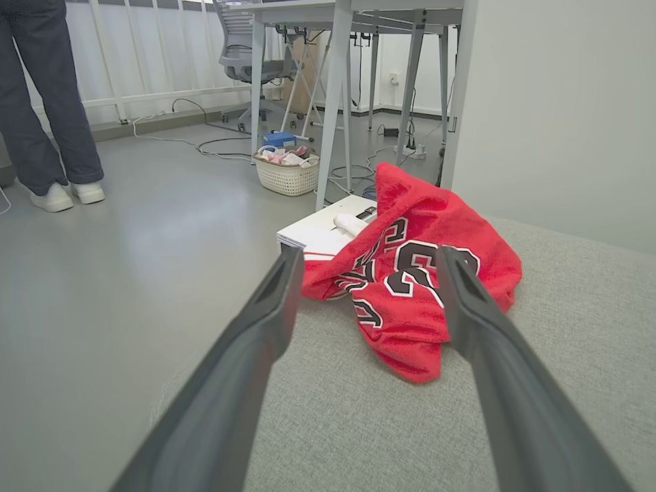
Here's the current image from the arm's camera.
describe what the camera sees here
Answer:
Two dark gripper fingers point toward a crumpled red garment with black and white lettering on a grey surface, with a desk, an office chair, a basket and a person's legs in the background.
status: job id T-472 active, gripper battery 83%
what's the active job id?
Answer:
The active job id is T-472.
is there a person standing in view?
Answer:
Yes, someone's legs are visible at the upper left.
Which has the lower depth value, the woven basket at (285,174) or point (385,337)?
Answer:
point (385,337)
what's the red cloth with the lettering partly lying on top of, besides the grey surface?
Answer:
a white box
